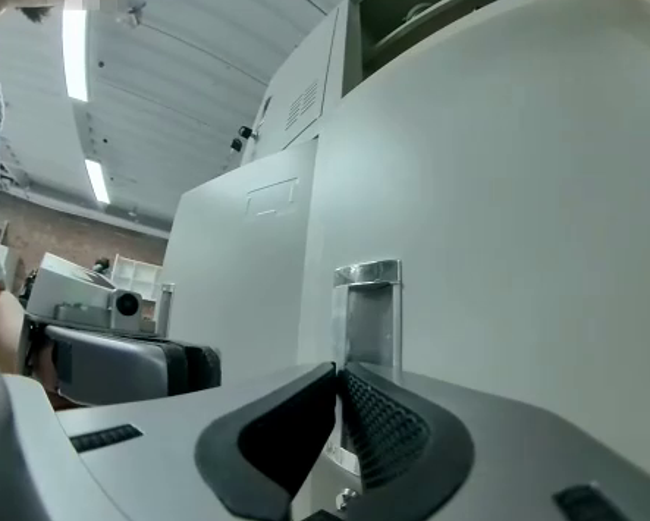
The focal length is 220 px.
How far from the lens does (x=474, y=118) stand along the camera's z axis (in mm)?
84

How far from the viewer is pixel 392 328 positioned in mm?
109

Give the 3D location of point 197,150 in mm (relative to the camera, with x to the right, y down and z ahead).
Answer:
(-1449, -1221, 2176)

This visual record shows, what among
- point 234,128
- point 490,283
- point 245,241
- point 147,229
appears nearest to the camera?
point 490,283

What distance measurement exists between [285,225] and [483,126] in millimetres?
157

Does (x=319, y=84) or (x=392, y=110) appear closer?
(x=392, y=110)

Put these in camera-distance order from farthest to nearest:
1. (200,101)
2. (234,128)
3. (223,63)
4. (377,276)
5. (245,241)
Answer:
(234,128), (200,101), (223,63), (245,241), (377,276)

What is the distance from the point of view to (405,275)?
0.110 metres

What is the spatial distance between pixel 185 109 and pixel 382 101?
2.370 metres

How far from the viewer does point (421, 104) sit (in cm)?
12.0

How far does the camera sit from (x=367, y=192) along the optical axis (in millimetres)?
135

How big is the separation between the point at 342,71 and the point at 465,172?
21.6 cm

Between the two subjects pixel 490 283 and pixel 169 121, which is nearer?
pixel 490 283

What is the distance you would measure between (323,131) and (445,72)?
0.393 feet

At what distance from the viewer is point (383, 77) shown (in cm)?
14.4

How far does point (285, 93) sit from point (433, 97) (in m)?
0.347

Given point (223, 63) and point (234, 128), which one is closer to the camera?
point (223, 63)

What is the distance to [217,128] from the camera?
1902 millimetres

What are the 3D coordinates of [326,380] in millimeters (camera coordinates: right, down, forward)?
(0, 56, 96)

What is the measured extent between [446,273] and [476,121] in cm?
7.8

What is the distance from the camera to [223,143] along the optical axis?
2098 mm

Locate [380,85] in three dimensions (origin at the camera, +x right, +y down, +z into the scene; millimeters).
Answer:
(42, -140, 146)

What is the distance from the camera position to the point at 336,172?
160mm
